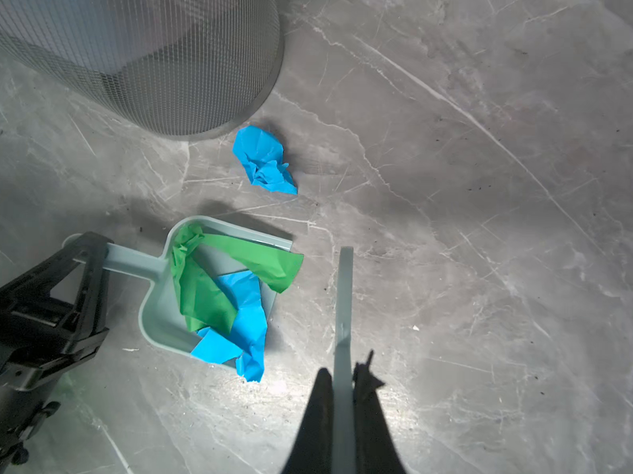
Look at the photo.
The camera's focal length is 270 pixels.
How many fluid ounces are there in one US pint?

16 US fluid ounces

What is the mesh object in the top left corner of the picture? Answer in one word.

Bin

Depth of the loose blue scrap @ (265, 161) from the viewer? (in inches)

11.3

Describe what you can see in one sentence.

A pale grey-green dustpan holding green and blue scraps is on a grey marbled floor near a mesh bin, with another blue scrap on the floor and a black gripper at the left.

From the viewpoint of this shot, is pixel (417, 288) under 20 inches away? (yes/no)

Yes

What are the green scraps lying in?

The green scraps are lying in the dustpan.

what depth is pixel (329, 420) at
(in inches)

2.8

What's the depth of the pale grey-green dustpan @ (155, 324) in this frame? (in inches)

10.7

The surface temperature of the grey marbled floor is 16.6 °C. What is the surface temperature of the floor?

The floor's surface temperature is 16.6 °C.

